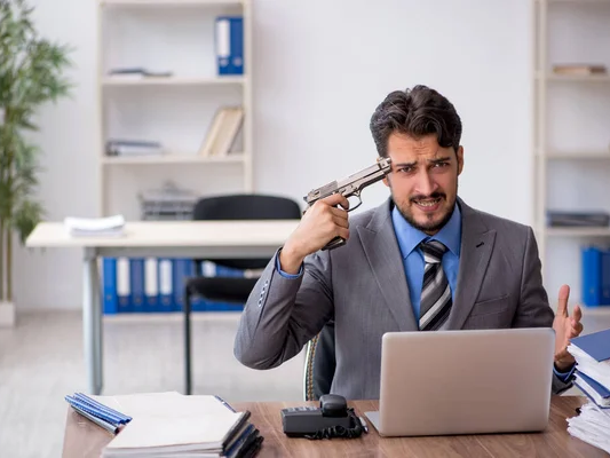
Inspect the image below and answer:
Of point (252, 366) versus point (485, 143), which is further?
point (485, 143)

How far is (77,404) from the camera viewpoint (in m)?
1.80

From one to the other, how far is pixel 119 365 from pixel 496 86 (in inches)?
111

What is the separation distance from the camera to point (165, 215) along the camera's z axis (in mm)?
5657

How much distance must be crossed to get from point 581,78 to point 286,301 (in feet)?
13.6

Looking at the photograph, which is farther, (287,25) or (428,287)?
(287,25)

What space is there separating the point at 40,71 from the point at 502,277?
3.74m

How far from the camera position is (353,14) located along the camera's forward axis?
19.3 feet

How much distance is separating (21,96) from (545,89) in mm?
2966

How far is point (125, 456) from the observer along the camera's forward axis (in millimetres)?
1486

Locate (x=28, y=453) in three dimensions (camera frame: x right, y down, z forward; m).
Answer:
(-0.96, 0.78, 3.43)

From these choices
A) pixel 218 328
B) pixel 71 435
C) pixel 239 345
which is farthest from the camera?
pixel 218 328

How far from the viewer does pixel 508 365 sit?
167cm

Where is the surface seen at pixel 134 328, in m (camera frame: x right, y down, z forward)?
(-0.96, 0.56, 5.58)

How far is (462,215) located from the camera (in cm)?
221

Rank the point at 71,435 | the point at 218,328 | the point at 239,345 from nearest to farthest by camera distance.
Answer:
the point at 71,435
the point at 239,345
the point at 218,328

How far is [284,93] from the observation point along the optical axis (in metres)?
5.92

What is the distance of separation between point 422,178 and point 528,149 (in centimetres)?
407

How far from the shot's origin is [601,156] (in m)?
5.71

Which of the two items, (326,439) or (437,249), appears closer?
(326,439)

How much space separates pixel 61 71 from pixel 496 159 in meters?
2.61

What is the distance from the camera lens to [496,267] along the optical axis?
2166 mm

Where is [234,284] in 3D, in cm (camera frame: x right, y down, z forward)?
(-30, 24, 419)
